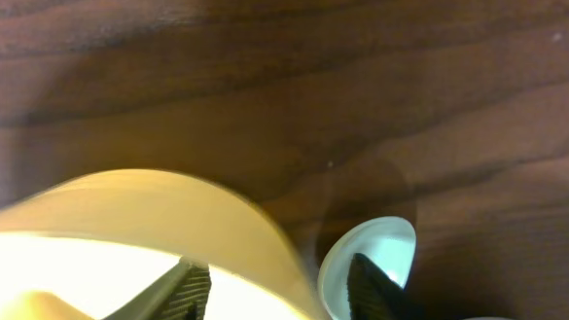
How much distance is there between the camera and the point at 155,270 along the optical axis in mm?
104

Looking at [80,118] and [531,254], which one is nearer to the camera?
[80,118]

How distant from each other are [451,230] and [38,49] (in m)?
0.14

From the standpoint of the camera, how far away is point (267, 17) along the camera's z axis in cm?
8.0

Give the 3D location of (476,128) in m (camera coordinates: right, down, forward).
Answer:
(0.058, -0.009, 0.097)

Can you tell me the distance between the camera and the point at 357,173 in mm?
101

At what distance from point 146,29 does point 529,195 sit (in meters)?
0.13

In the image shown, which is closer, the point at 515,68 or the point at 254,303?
the point at 515,68

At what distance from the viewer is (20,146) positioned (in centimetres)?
9.0

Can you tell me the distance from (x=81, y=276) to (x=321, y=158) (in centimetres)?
8.9

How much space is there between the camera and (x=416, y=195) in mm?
106

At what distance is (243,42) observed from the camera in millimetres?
82

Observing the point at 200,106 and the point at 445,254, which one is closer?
the point at 200,106

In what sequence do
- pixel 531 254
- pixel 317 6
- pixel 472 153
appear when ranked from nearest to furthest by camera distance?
pixel 317 6 < pixel 472 153 < pixel 531 254

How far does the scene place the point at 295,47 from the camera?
83 mm

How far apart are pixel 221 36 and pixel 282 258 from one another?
0.229 feet

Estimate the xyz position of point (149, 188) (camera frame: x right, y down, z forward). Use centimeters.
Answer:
(-3.9, 0.8, 8.9)

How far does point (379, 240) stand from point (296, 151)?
0.135ft

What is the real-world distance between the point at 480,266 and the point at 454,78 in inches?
3.04

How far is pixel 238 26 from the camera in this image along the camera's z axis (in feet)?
0.26

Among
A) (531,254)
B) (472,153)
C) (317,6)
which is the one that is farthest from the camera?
(531,254)

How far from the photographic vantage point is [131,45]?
3.15 inches

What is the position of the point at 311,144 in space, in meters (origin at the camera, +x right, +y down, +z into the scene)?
(0.008, -0.005, 0.096)
